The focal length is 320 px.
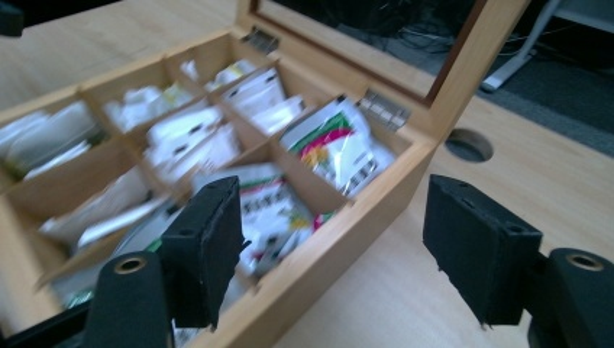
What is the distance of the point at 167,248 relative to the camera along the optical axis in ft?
0.217

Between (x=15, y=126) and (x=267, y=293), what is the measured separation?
20.9 cm

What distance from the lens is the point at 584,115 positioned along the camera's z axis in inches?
55.00

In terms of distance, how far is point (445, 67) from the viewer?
0.198 m

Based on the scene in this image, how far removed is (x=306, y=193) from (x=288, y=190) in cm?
1.5

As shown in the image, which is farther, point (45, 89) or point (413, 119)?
point (45, 89)

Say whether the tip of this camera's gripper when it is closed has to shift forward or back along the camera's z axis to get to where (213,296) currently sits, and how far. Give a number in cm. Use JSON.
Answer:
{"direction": "back", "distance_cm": 4.0}

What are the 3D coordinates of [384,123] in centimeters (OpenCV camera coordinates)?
(5.6, -3.6, 22.5)

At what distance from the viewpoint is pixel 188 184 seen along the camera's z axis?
0.205m

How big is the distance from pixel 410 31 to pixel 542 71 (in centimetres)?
71.5

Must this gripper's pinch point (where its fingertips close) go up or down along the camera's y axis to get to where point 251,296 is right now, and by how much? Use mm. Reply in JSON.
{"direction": "down", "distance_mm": 49}

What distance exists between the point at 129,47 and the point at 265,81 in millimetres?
268

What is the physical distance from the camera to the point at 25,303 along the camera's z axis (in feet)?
0.455

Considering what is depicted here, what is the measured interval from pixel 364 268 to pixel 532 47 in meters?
1.864

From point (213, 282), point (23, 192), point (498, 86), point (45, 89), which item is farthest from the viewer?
point (498, 86)

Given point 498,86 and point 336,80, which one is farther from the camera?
point 498,86

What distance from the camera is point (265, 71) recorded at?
10.37 inches

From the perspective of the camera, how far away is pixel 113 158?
20.7 cm

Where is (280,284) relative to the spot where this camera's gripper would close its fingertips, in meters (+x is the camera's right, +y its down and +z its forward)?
(-0.021, 0.045, 0.035)

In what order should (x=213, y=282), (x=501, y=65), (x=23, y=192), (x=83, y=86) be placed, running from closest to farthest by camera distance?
(x=213, y=282), (x=23, y=192), (x=83, y=86), (x=501, y=65)

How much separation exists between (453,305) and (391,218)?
7.2 centimetres

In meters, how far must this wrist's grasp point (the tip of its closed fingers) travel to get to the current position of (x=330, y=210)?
0.082

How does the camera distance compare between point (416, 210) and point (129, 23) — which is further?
point (129, 23)

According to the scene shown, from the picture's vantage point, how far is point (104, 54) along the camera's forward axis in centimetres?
40.2

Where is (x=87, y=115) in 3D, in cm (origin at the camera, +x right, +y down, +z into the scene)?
(-16.4, -4.4, 23.4)

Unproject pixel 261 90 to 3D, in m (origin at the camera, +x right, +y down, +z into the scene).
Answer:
(-0.037, -0.069, 0.260)

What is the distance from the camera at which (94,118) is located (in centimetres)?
23.6
